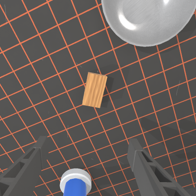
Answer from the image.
Depth reading at the bowl at column 147, row 19?
Answer: 0.280 m.
Depth reading at the surface at column 9, row 161?
Answer: 0.352 m.
Depth reading at the block at column 94, row 90?
Answer: 0.287 m.
